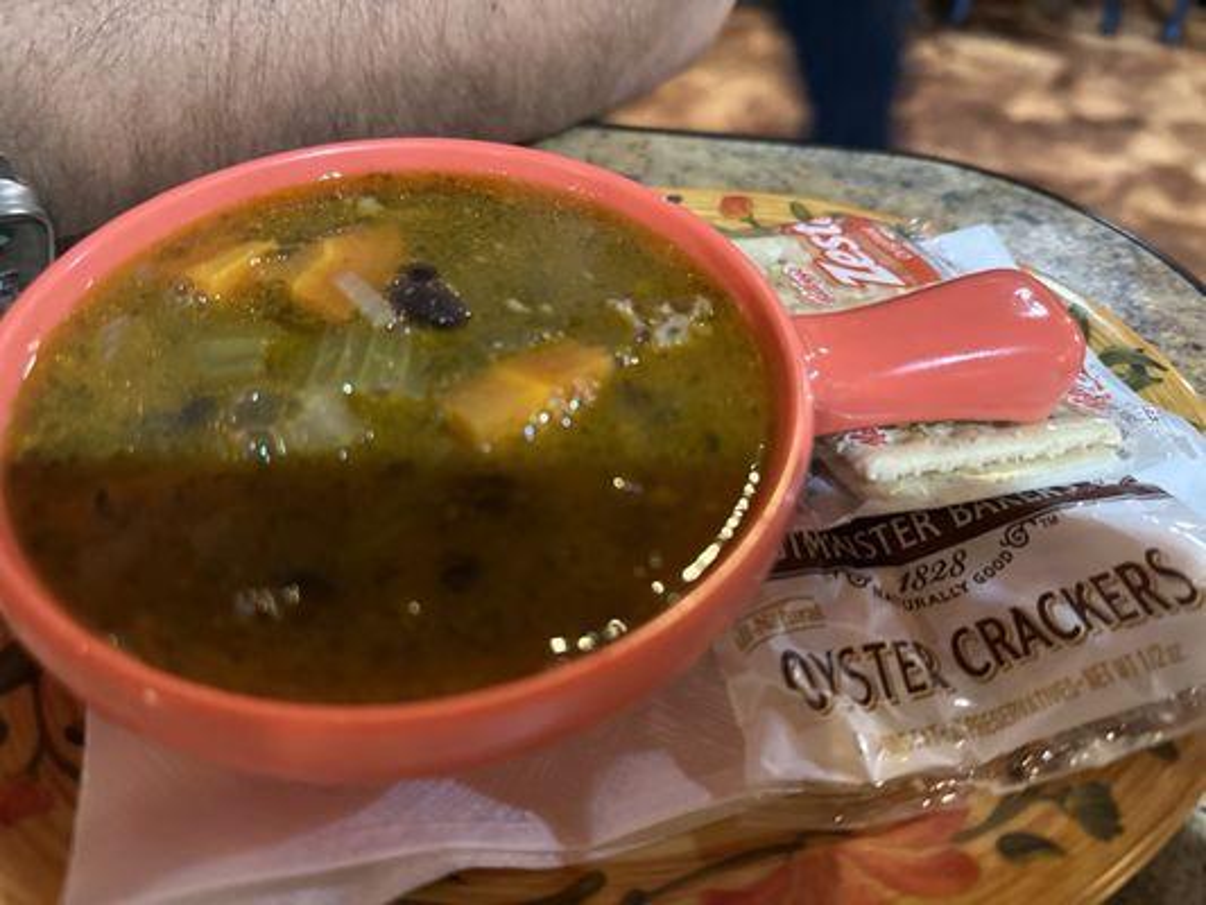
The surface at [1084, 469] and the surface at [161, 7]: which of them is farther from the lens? The surface at [161, 7].
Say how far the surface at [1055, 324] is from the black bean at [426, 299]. Around 3.9 inches.
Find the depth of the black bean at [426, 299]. Around 12.1 inches.
